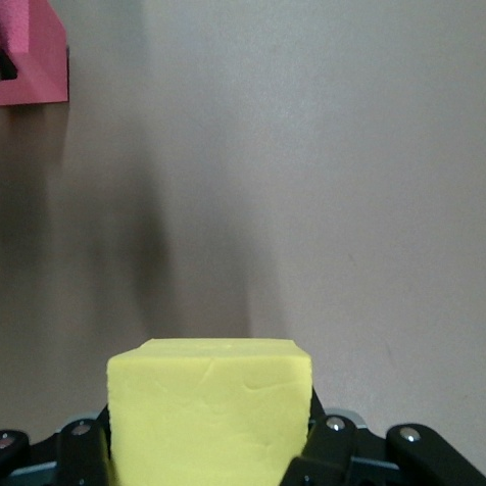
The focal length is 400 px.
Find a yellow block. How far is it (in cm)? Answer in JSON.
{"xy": [209, 412], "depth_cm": 10.8}
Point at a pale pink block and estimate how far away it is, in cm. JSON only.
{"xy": [31, 30], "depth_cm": 24.9}
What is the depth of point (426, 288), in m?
0.263
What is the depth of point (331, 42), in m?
0.308
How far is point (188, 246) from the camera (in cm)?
27.8
